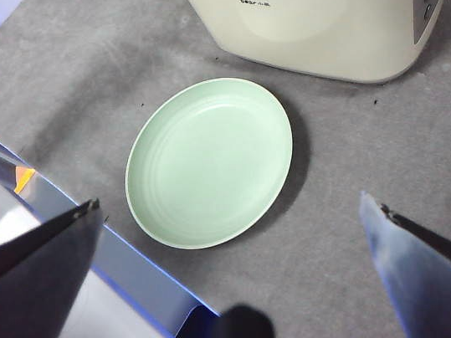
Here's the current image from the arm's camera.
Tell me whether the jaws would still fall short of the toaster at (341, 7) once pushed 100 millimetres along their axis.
Yes.
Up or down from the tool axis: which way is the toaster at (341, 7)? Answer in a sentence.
In the end effector's frame, pointing straight at the toaster at (341, 7) requires the gripper to move up.
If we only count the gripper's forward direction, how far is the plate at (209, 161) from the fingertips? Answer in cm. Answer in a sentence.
Projected onto the approach axis, the distance from the fingertips to the plate at (209, 161) comes to 26.4 centimetres.
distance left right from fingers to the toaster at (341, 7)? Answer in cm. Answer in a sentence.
Relative to the jaws, the side-to-side position of the toaster at (341, 7) is 8.3 centimetres to the right.
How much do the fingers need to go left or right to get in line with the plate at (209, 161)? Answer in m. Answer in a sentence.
For the fingers to line up with the plate at (209, 161), the hand should shift 0.029 metres to the left.
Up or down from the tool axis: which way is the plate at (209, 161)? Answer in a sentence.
In the end effector's frame, the vertical direction toward the plate at (209, 161) is down.
